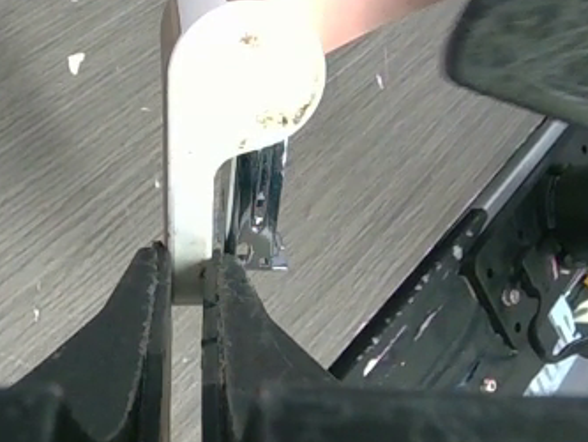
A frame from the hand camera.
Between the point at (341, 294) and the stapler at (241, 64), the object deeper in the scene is the point at (341, 294).
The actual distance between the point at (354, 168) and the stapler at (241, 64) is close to 29.5 cm.
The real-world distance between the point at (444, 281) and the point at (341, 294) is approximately 8.0 cm.
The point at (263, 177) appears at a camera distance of 14.5 cm.
